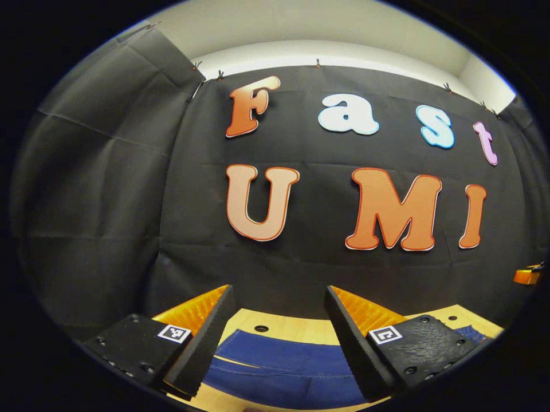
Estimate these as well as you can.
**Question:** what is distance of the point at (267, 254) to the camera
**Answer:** 26.0 in, roughly.

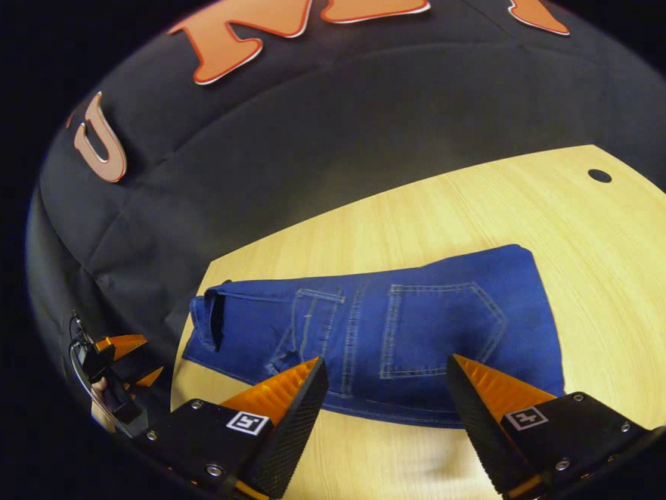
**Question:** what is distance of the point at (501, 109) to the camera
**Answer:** 11.5 in, roughly.

